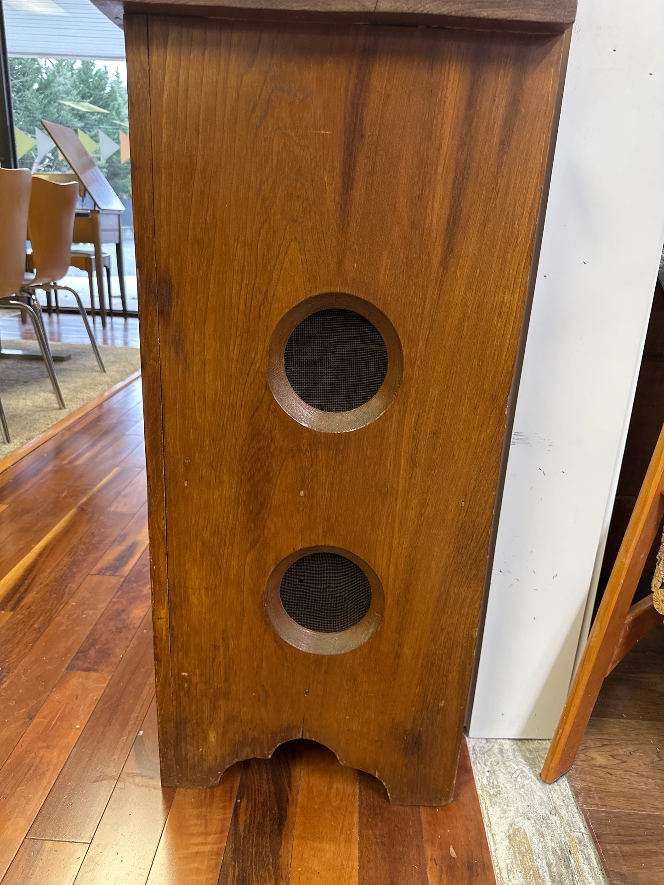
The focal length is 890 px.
1. Tell me how long the tan leather chair at pixel (54, 242) is, end to end.
about 78 cm
2. Does the wooden desk at pixel (103, 210) or the tan leather chair at pixel (54, 242) sit farther from the camera?
the wooden desk
3. Give me the longest visible dimension of the wooden desk at pixel (103, 210).
about 109 cm
4. I'm wondering how far the wooden desk at pixel (103, 210) is from the tan leather chair at pixel (54, 242).
about 154 cm
